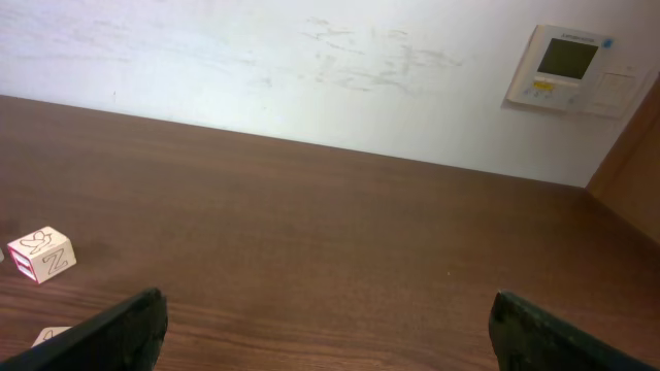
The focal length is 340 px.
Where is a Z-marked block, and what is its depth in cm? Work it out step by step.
Location: (42, 254)
Edge pixels: (32, 232), (54, 275)
Apparent size = sqrt((54 - 32)**2 + (275 - 232)**2) = 48 px
Physical size ~ 4.1 cm
Distance from the camera = focal length * physical size / apparent size = 340 * 4.1 / 48 = 29.0 cm
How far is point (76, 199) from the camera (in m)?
0.377
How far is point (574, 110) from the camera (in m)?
0.588
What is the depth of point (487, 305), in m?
0.346
